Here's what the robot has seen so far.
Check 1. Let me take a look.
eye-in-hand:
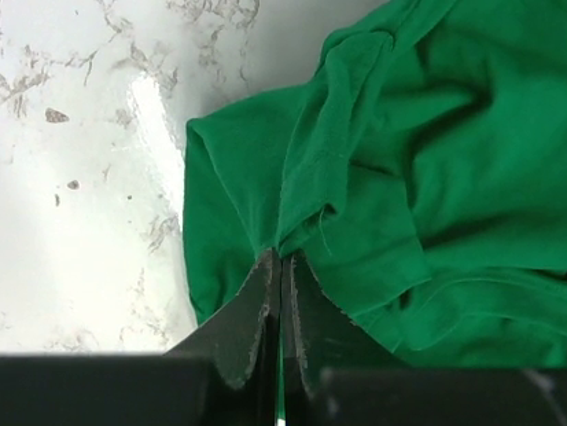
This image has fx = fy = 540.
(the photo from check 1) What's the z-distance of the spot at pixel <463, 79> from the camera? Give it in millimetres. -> 241 millimeters.
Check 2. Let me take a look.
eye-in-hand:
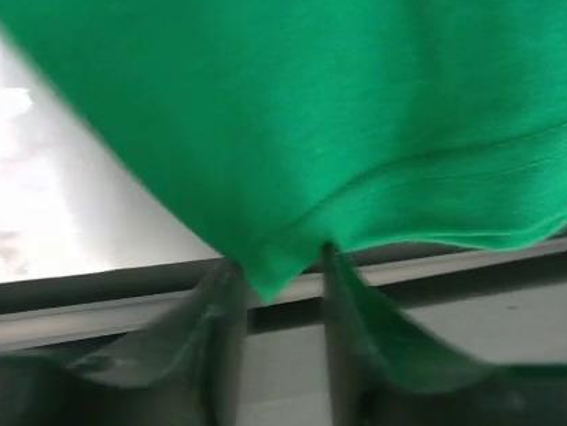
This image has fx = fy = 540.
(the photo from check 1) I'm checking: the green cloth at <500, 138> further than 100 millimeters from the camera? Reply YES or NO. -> YES.
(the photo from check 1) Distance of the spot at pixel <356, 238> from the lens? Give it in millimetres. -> 250 millimeters.
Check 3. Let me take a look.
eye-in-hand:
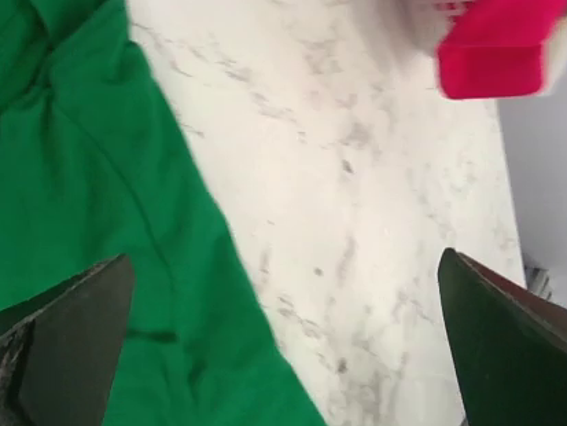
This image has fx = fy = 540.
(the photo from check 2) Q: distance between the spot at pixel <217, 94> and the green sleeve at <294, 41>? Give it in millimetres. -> 19 millimeters.
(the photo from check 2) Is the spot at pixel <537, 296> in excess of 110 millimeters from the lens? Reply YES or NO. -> YES.
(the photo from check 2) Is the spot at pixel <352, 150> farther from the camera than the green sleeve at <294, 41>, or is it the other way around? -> The spot at pixel <352, 150>.
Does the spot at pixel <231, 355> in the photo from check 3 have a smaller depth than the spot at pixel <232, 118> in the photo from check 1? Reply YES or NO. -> NO.
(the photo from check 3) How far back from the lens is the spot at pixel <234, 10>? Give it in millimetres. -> 300 millimeters.
